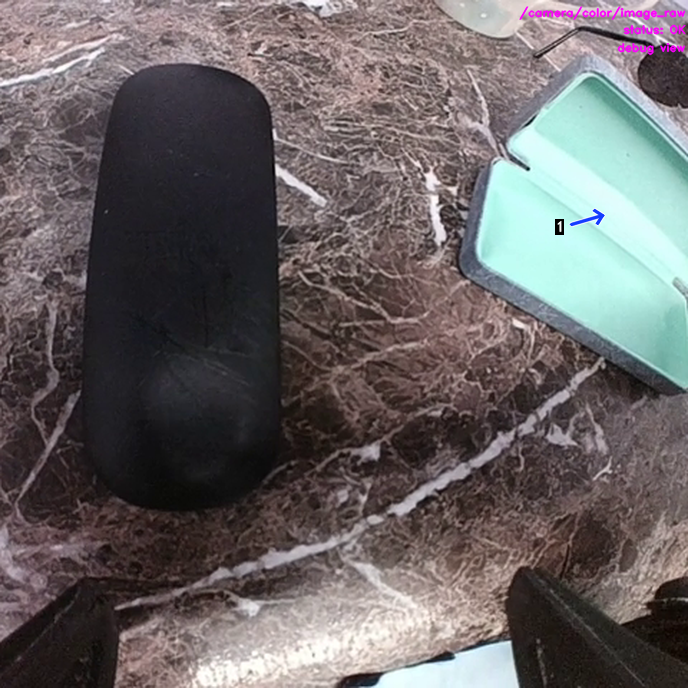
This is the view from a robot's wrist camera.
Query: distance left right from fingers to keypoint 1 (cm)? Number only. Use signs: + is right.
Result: 15.5
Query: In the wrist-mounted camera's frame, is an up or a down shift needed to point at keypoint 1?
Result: up
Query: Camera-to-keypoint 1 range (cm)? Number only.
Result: 22.1
